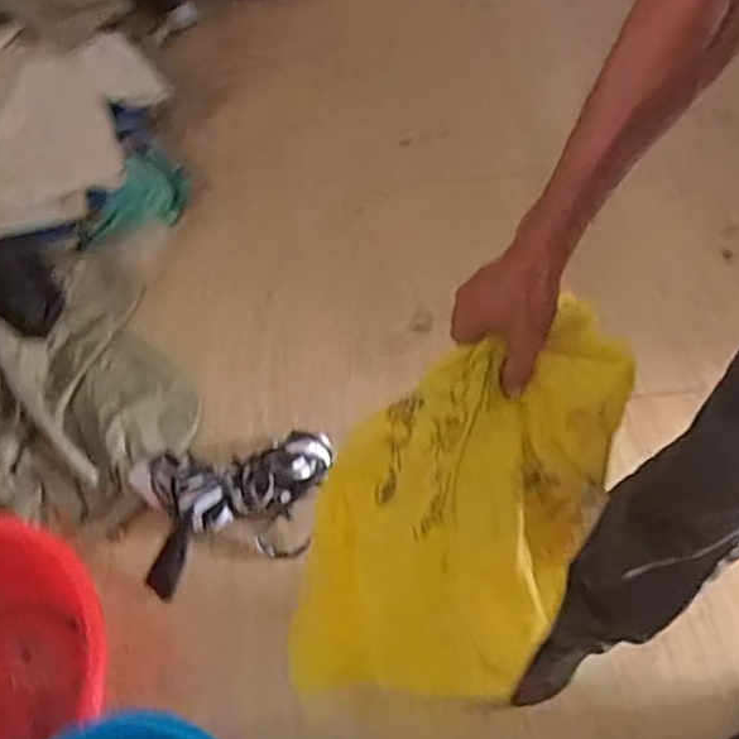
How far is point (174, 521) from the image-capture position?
1.164m

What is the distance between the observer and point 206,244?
5.075ft

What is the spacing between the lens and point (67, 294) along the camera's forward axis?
55.98 inches

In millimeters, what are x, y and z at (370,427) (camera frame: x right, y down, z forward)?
(0, 51, 654)

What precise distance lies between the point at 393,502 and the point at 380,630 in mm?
121

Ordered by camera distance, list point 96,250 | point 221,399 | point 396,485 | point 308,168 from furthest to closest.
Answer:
point 308,168 → point 96,250 → point 221,399 → point 396,485

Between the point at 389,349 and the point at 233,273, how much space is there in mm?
396

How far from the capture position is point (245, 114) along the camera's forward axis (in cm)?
182.3

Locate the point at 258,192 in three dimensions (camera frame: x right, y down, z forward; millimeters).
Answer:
(-262, -416, 1651)

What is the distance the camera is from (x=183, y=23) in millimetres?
1897

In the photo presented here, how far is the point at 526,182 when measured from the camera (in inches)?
61.46

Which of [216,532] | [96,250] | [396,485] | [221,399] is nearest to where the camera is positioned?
[396,485]

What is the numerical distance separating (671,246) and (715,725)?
849 millimetres

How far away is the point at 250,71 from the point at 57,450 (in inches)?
46.56

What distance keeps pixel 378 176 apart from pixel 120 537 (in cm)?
95.5

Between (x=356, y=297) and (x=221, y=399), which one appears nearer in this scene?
(x=221, y=399)

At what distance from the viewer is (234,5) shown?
6.489ft

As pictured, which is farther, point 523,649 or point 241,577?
point 241,577

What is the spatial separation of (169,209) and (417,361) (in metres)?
0.663

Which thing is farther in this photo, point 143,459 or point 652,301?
point 652,301

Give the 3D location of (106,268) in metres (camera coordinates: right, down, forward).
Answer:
(-0.557, -0.214, 1.468)

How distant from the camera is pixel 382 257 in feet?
5.068

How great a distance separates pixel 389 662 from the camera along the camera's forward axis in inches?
25.64
